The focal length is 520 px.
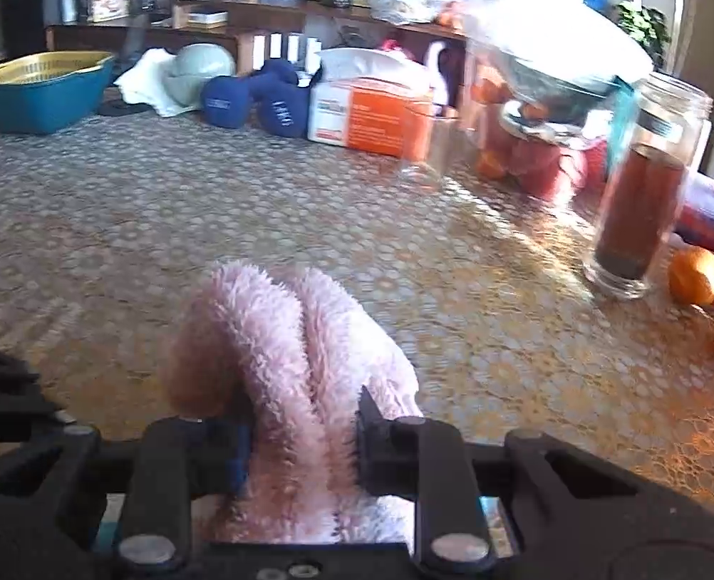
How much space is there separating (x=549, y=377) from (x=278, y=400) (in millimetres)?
258

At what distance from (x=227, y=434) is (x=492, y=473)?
0.161ft

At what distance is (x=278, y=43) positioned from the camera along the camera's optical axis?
192.1cm

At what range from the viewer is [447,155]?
575 millimetres

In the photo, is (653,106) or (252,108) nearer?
(653,106)

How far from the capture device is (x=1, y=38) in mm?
2350

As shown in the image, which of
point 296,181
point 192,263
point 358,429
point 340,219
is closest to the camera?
point 358,429

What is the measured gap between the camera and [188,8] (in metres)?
1.87

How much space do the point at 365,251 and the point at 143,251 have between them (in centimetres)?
17.0

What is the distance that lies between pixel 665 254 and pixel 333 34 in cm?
173.1

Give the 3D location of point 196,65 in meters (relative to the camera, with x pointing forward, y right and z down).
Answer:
(0.605, -0.198, -0.284)

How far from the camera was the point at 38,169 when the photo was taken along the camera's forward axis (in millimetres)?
471

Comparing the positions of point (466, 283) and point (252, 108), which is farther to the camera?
point (252, 108)

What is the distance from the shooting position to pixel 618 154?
15.02 inches

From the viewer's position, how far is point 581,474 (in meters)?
0.08

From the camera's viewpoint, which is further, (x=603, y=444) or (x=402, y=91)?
(x=402, y=91)

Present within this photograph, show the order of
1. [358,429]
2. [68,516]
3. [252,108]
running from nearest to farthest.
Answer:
[68,516] < [358,429] < [252,108]

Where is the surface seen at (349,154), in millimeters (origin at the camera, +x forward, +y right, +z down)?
(566, -7, -146)

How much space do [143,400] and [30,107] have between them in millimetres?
450

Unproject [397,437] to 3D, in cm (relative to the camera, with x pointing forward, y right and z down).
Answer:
(9.7, 0.8, 2.7)

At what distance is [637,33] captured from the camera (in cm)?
142.2

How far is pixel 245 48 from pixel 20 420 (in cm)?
197.2

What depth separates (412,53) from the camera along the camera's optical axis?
68.16 inches
